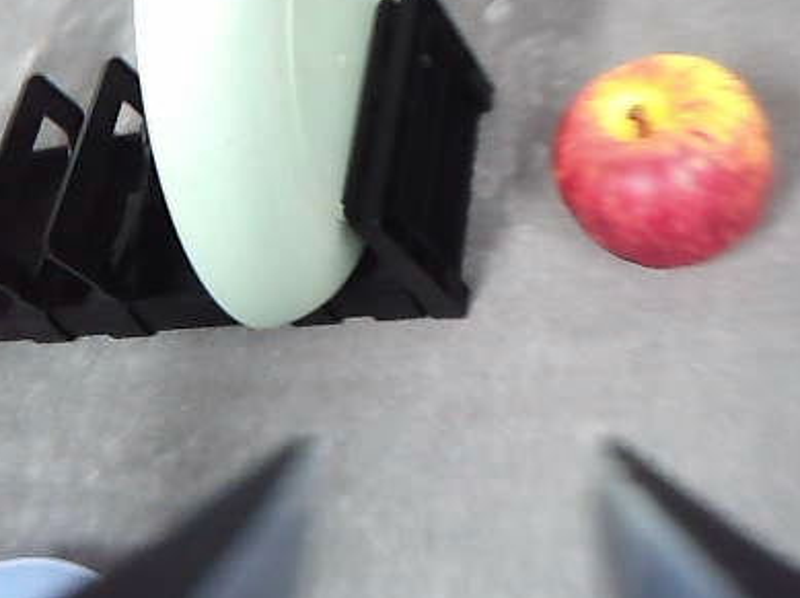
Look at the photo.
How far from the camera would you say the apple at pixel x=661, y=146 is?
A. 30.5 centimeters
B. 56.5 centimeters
A. 30.5 centimeters
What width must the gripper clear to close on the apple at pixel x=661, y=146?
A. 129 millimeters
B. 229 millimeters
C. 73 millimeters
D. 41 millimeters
C. 73 millimeters
